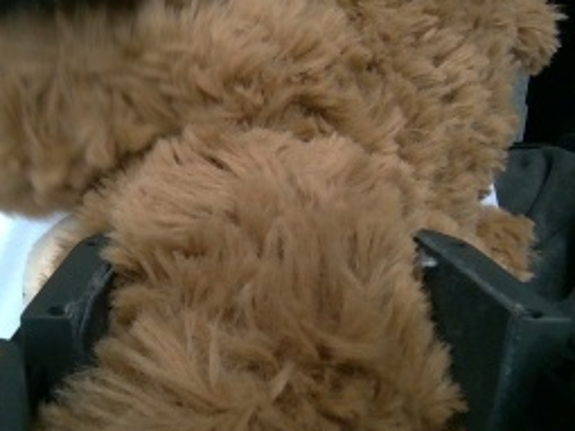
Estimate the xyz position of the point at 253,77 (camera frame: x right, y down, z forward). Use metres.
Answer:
(-0.007, -0.027, 0.097)

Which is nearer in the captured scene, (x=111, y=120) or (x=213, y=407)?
(x=213, y=407)

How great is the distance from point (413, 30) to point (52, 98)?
9.0 centimetres

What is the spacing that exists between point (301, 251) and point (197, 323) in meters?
0.021

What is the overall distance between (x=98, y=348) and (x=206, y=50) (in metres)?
0.059

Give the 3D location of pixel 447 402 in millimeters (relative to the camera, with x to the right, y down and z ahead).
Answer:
(25, 29, 79)

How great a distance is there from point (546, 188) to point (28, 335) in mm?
360

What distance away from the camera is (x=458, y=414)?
80 mm

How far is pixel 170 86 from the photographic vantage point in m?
0.095

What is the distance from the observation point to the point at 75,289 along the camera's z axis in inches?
2.90

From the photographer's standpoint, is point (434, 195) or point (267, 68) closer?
point (267, 68)

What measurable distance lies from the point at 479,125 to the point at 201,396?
0.106 meters

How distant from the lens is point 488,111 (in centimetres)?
14.3

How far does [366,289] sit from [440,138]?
58mm

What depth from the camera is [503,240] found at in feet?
0.513

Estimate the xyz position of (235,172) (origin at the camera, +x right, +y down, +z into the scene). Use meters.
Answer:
(-0.010, -0.008, 0.089)

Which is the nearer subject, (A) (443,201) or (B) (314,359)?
(B) (314,359)

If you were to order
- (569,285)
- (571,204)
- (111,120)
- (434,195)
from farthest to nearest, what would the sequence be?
1. (571,204)
2. (569,285)
3. (434,195)
4. (111,120)

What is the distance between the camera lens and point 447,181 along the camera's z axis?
0.131m

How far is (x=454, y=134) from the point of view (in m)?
0.131

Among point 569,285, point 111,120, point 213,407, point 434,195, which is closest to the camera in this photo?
point 213,407

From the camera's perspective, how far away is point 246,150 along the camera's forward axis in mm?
92

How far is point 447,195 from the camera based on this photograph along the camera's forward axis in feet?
0.431
